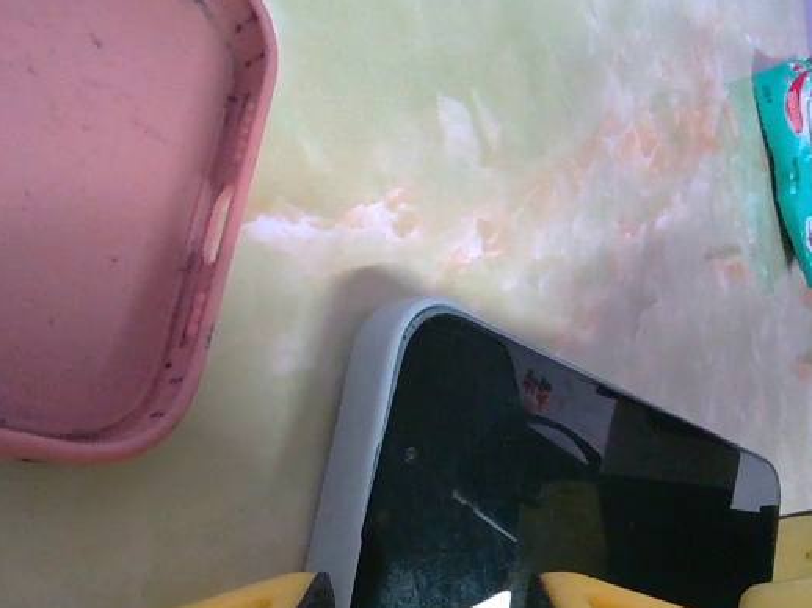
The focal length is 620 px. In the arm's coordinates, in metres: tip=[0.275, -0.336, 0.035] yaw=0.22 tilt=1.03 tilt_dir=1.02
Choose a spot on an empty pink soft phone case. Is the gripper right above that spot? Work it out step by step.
Empty pink soft phone case: pixel (63, 231)
Where the gripper would land: (374, 555)
Error right in the image: about -0.050 m
Error up in the image: about 0.044 m
Image right, in the arm's axes = (cos(yaw), sin(yaw)) = (cos(0.22), sin(0.22)) = (0.976, 0.218)
Image up, in the arm's axes = (-sin(yaw), cos(yaw)) = (-0.218, 0.976)
Move = error right * image right + error up * image up = -0.050 * (0.976, 0.218) + 0.044 * (-0.218, 0.976) = (-0.058, 0.032) m
Target = tip + move = (0.275, -0.336) + (-0.058, 0.032) = (0.217, -0.304) m
Length of the move = sqrt((-0.058)^2 + 0.032^2) = 0.066 m
Lined up (within 0.02 m)? 0.066 >= 0.02, so no
